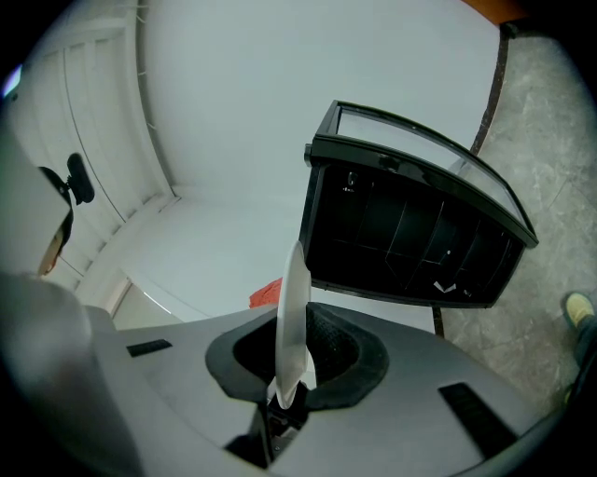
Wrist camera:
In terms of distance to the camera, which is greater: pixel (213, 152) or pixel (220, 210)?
Pixel (220, 210)
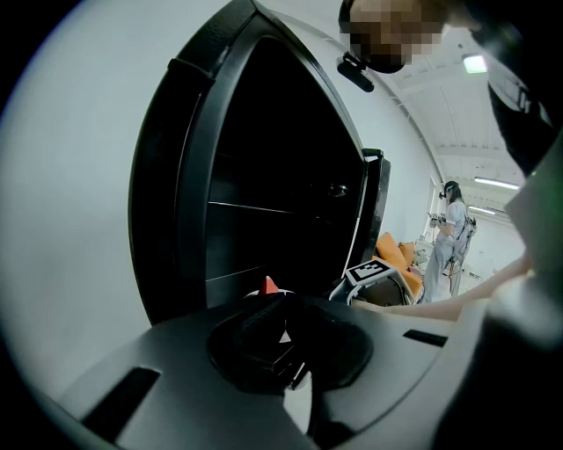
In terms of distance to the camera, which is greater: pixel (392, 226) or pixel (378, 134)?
Pixel (392, 226)
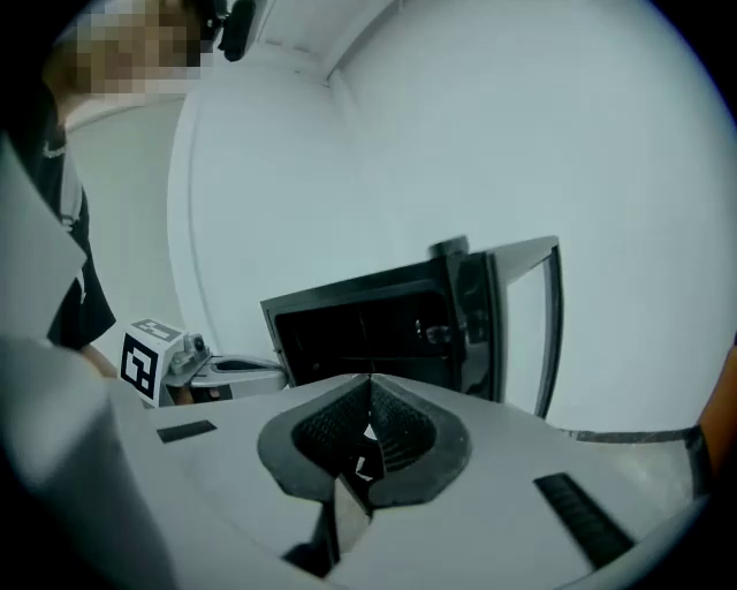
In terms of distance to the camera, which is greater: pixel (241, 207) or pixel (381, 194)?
Pixel (381, 194)
